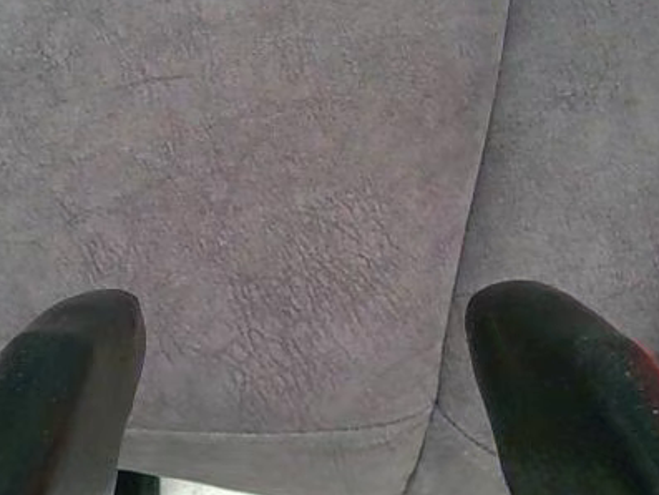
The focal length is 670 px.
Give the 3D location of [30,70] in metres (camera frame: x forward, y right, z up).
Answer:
(0.205, -0.096, 0.057)

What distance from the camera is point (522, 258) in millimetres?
250

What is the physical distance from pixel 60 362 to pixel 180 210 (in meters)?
0.15

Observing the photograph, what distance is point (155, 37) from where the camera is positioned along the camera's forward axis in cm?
21.3

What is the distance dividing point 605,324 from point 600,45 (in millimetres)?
199

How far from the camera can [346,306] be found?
0.24 metres

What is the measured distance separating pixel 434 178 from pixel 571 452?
17.8 centimetres

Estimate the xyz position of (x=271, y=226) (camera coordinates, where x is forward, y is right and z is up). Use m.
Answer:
(0.229, -0.020, 0.008)

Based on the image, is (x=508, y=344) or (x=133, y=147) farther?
(x=133, y=147)

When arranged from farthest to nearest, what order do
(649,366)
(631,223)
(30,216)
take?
(631,223)
(30,216)
(649,366)

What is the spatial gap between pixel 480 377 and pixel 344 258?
139mm

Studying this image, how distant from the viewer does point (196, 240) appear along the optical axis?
8.80 inches

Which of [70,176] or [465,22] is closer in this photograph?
[70,176]

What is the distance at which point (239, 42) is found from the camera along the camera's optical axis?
22.0 cm

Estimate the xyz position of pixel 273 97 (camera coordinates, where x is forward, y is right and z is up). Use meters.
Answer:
(0.224, -0.019, 0.051)

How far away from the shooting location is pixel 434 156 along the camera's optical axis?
24.5cm

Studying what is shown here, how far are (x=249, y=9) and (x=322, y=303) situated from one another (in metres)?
0.10

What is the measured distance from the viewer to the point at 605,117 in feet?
0.82

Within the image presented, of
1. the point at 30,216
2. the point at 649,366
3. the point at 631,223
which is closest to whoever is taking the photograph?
the point at 649,366

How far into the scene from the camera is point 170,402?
9.69 inches

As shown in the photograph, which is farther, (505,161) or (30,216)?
(505,161)

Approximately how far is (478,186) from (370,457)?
11.7cm

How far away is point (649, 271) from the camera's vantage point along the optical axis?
248 mm
